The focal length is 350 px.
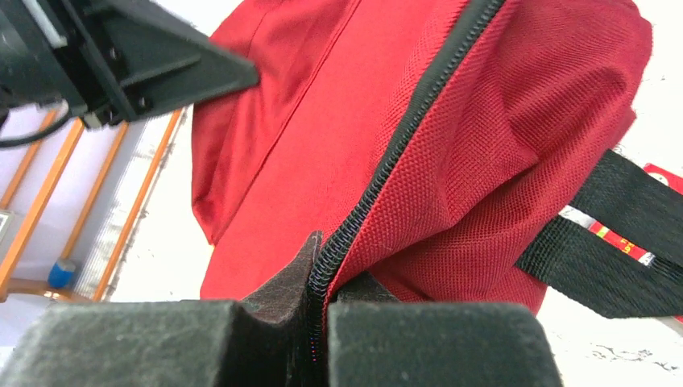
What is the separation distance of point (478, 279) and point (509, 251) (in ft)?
0.044

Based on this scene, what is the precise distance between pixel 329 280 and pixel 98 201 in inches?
34.66

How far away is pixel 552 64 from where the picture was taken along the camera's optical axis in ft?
0.356

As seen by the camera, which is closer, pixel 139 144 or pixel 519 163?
pixel 519 163

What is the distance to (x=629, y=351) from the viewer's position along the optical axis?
1.087ft

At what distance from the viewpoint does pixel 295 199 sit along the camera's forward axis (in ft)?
0.604

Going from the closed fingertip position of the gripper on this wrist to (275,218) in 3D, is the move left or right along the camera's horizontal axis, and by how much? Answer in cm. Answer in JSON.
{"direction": "left", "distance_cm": 3.2}

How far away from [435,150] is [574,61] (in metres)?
0.064

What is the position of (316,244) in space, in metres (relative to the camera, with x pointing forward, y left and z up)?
(0.122, 0.010, -0.017)

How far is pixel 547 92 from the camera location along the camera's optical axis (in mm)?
109

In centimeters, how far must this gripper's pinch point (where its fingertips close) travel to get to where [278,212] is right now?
5.2

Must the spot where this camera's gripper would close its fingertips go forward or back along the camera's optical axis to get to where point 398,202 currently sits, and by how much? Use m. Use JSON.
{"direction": "back", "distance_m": 0.064}

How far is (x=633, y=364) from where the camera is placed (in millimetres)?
327

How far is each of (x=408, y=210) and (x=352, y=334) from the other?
59mm

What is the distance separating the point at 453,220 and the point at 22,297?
3.071ft

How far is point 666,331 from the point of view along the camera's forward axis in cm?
32.5

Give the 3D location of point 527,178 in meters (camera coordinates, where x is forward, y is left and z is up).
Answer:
(0.115, -0.061, 0.006)

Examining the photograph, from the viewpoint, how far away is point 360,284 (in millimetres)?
88

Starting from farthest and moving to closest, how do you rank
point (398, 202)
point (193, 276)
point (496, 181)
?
point (193, 276) > point (496, 181) > point (398, 202)

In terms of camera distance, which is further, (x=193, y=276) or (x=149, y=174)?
(x=149, y=174)

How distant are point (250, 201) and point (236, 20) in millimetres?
116

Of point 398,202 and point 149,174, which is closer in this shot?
point 398,202

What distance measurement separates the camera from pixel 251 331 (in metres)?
0.040

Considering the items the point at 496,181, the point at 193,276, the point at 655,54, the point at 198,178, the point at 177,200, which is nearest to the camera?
the point at 496,181

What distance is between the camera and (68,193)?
735mm

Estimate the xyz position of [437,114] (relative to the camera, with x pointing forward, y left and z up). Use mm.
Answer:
(83, -22, 19)

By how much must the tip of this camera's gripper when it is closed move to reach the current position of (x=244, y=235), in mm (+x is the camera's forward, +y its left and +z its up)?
(57, 53, -4)
